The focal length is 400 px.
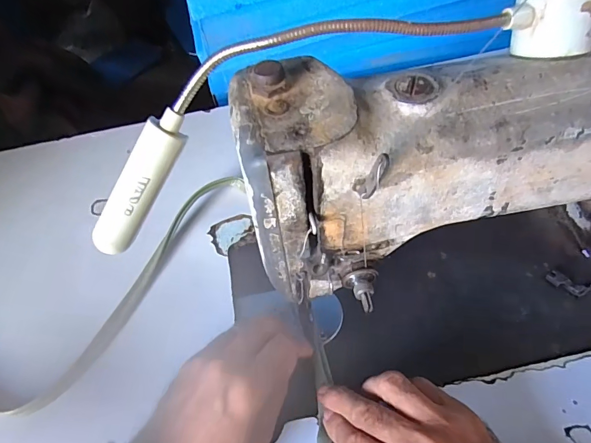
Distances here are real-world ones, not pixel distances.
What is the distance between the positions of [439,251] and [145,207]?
0.967 ft

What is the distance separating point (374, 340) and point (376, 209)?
0.19 metres

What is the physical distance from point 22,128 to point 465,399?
0.90 m

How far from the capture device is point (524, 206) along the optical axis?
0.743 ft

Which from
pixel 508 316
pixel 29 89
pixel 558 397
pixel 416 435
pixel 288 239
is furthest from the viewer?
pixel 29 89

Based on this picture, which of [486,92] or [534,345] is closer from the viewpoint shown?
[486,92]

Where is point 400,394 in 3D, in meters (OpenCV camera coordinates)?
(0.071, 0.117, 0.274)

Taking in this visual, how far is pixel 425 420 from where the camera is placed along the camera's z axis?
0.848 ft

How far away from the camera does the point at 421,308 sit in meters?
0.37

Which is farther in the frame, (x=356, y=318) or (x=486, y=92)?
(x=356, y=318)

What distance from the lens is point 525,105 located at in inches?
7.47

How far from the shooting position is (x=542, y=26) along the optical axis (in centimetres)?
19.7

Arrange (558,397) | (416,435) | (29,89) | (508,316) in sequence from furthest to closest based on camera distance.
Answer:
(29,89) > (508,316) > (558,397) > (416,435)

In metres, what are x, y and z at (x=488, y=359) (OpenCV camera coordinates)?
(0.161, 0.115, 0.335)

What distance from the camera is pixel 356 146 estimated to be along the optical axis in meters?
0.17

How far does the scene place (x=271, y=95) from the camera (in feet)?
0.61

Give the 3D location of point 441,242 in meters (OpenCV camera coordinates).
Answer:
(0.149, 0.021, 0.408)

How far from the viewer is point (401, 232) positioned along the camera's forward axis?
0.23 meters

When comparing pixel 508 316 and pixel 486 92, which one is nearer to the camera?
pixel 486 92

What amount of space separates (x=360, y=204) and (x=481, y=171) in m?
0.06

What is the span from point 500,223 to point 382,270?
0.434ft

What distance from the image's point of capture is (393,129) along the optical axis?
0.18 m

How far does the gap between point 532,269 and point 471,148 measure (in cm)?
25.9
